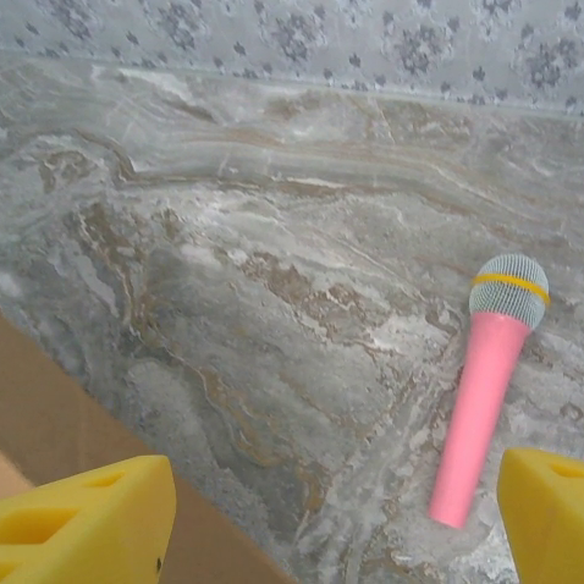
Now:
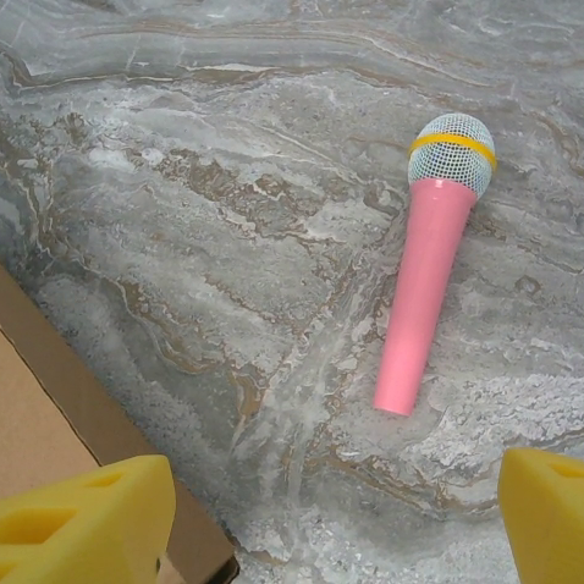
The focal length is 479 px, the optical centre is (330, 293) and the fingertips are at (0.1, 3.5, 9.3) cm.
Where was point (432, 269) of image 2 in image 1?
[490, 395]
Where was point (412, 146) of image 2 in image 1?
[473, 277]
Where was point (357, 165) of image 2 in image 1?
[420, 284]
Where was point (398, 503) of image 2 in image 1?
out of view
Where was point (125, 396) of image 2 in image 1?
[200, 480]
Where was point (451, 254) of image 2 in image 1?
[506, 382]
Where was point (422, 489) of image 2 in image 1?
out of view
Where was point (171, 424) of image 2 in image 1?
[241, 512]
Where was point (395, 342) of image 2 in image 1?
[451, 455]
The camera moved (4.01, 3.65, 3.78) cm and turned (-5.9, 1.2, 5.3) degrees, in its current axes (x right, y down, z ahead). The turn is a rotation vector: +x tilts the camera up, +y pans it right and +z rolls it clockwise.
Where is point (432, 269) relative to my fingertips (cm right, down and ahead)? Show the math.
Match in image 1: (490, 395)
Lens distortion: small
With the camera's turn undone = (490, 395) rotated by (5.9, -1.2, -5.3) degrees = (483, 330)
Parallax in y = 330 - 269 = 61 px
Pixels from centre = 330 - 293 = 37 px
Depth = (focal length * move down - pixels from centre * move ahead) / parallax = (479 * 3.65 - 37 * 3.78) / 61 = (1748.35 - 139.86) / 61 = 1608.49 / 61 = 26.4 cm
Right of the camera = (x - centre x) * depth / focal length = (432 - 330) * 26.4 / 479 = 5.6 cm
Down from the camera = (y - centre y) * depth / focal length = (269 - 293) * 26.4 / 479 = -1.3 cm
Offset = (right, down, depth) - fingertips = (5.6, -1.3, 26.4) - (0.1, 3.5, 9.3) = (5.5, -4.8, 17.1) cm
Would closing now pinch that exact spot? no
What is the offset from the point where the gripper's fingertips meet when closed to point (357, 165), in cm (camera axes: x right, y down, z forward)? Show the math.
Match in image 1: (420, 284)
Lens distortion: small
With the camera's turn undone = (420, 284) rotated by (5.9, -1.2, -5.3) degrees = (407, 227)
Parallax in y = 227 - 165 = 62 px
Pixels from centre = 227 - 293 = -66 px
Depth = (focal length * move down - pixels from centre * move ahead) / parallax = (479 * 3.65 - (-66) * 3.78) / 62 = (1748.35 - (-249.48)) / 62 = 1997.83 / 62 = 32.2 cm
Right of the camera = (x - centre x) * depth / focal length = (357 - 330) * 32.2 / 479 = 1.8 cm
Down from the camera = (y - centre y) * depth / focal length = (165 - 293) * 32.2 / 479 = -8.6 cm
Offset = (right, down, depth) - fingertips = (1.8, -8.6, 32.2) - (0.1, 3.5, 9.3) = (1.7, -12.1, 22.9) cm
Would closing now pinch that exact spot? no
